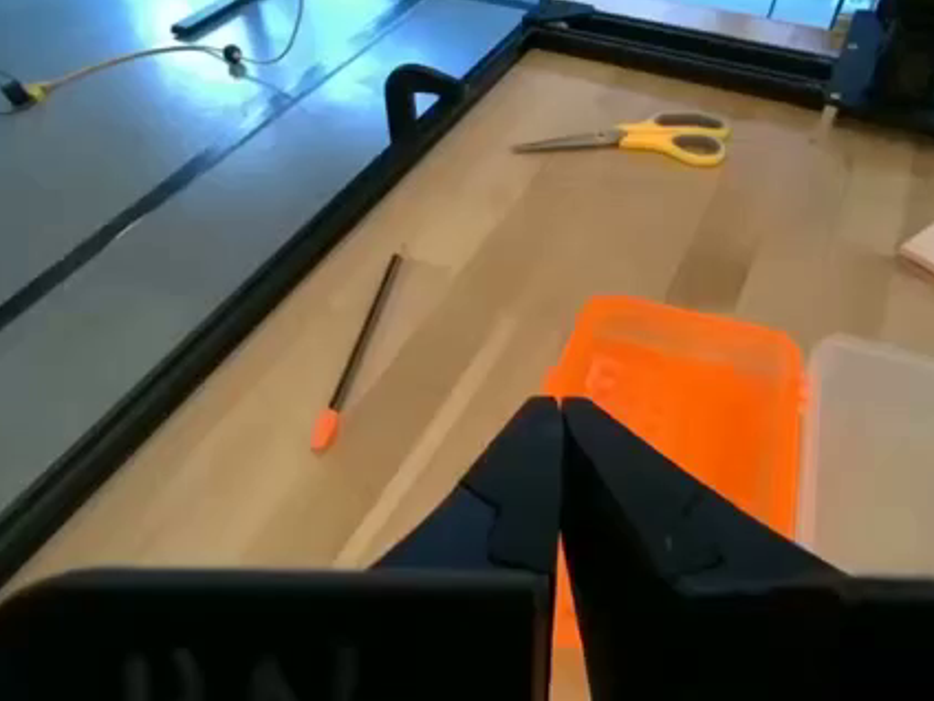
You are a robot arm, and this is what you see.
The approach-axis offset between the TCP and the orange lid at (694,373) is 30.3 centimeters.
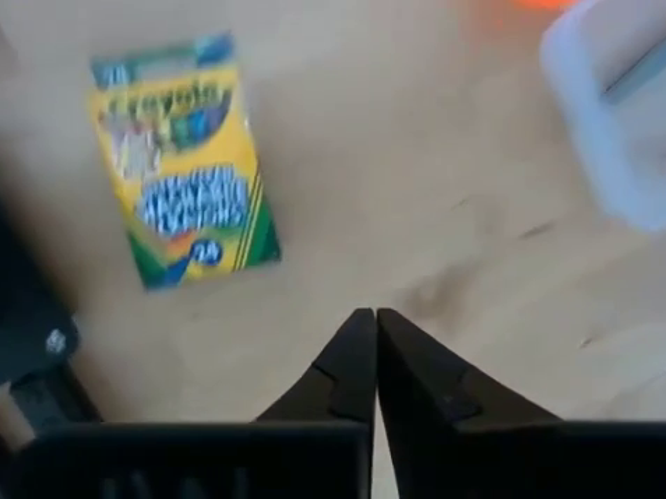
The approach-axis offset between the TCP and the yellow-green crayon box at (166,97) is 11.8 centimeters.
